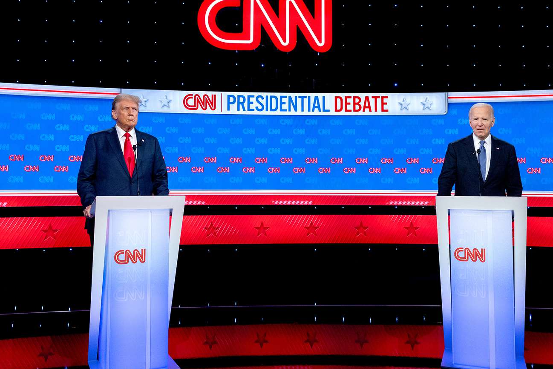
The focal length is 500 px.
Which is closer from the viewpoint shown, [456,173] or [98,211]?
[98,211]

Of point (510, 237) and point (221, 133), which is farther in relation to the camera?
point (221, 133)

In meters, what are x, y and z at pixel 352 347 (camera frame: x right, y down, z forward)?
(0.55, 1.17, 3.60)

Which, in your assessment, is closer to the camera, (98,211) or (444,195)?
(98,211)

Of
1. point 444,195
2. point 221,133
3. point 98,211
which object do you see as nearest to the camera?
point 98,211

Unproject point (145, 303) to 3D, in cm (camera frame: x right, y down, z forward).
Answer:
(-75, 68, 290)

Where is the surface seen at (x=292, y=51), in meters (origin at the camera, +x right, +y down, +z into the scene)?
(0.18, -1.43, 5.42)

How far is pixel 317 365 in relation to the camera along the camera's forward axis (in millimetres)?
3227

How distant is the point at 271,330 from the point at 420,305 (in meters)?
1.66

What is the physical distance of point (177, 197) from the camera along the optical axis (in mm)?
2957

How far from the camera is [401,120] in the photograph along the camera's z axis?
538cm

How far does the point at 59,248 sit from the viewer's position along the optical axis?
523cm

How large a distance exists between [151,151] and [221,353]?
4.82 feet

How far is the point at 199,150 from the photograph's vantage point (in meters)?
5.30

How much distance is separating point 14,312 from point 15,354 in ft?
4.42

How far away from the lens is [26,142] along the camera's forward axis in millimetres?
4979

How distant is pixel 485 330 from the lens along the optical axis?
2.91 metres

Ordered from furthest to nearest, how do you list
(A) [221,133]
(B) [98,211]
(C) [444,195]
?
(A) [221,133] > (C) [444,195] > (B) [98,211]

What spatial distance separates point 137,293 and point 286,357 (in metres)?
1.13

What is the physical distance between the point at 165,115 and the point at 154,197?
2.56m

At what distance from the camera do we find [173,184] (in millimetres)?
5224

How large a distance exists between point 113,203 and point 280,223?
2.84m

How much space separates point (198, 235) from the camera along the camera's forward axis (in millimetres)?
5319
